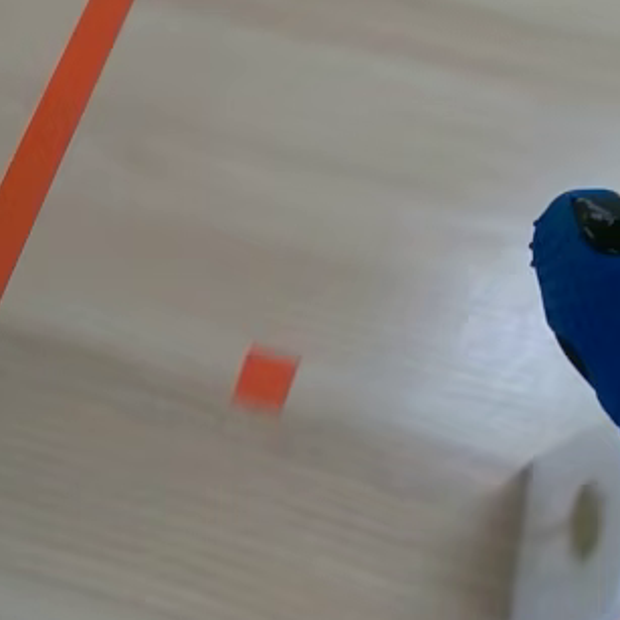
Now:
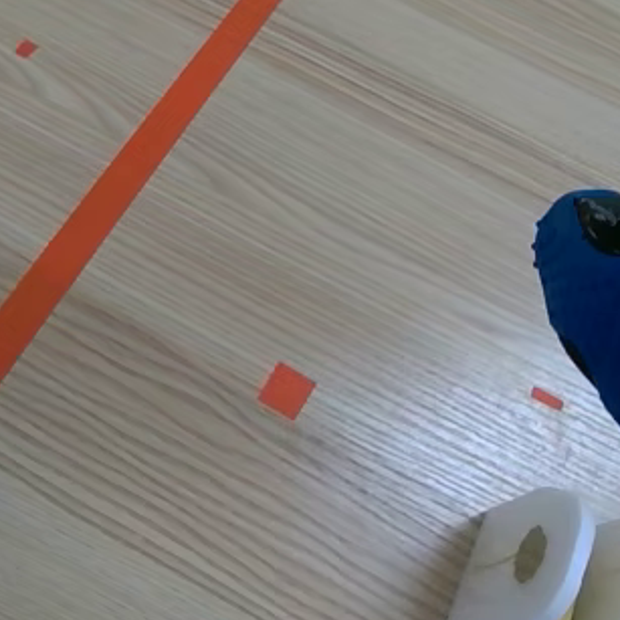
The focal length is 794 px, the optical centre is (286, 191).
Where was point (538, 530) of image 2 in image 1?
[591, 486]
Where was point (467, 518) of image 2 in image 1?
[512, 471]
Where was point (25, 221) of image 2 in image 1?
out of view
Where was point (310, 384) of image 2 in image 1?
[294, 360]
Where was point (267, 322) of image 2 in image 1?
[229, 299]
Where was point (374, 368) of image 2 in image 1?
[366, 322]
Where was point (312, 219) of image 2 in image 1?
[257, 165]
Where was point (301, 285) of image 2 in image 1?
[260, 246]
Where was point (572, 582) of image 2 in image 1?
out of view
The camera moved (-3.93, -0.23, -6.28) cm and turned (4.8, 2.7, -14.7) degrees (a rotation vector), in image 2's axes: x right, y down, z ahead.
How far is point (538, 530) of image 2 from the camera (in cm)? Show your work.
In image 1: (591, 486)
Lens distortion: small
Corrected for the turn = (591, 486) rotated by (-4.8, -2.7, 14.7) degrees = (465, 624)
Disparity in y = 624 − 530 = 94 px
Pixels from centre = 624 − 191 = 433 px
Depth = (focal length × move down − pixels from centre × move ahead) / disparity = (794 × (-0.23) − 433 × (-6.28)) / 94 = (-182.62 − (-2719.24)) / 94 = 2536.62 / 94 = 27.0 cm
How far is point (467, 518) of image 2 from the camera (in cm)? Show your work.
In image 1: (512, 471)
Lens distortion: small
Corrected for the turn = (512, 471) rotated by (-4.8, -2.7, 14.7) degrees = (391, 590)
Disparity in x = 391 − 467 = -76 px
Pixels from centre = 391 − 286 = 105 px
Depth = (focal length × move right − pixels from centre × move ahead) / disparity = (794 × (-3.93) − 105 × (-6.28)) / (-76) = (-3120.42 − (-659.4)) / (-76) = -2461.02 / (-76) = 32.4 cm
